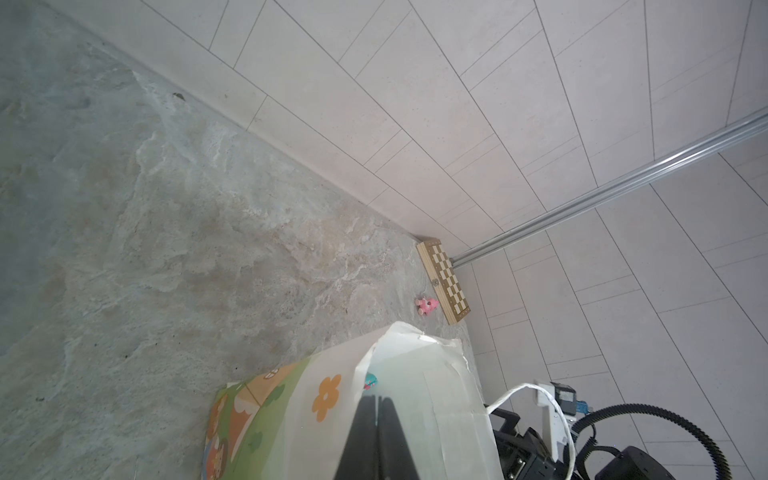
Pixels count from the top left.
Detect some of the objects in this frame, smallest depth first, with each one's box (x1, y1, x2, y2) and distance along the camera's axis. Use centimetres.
1. pink toy: [415, 298, 439, 316]; 69.4 cm
2. wooden chess board: [417, 239, 470, 324]; 79.9 cm

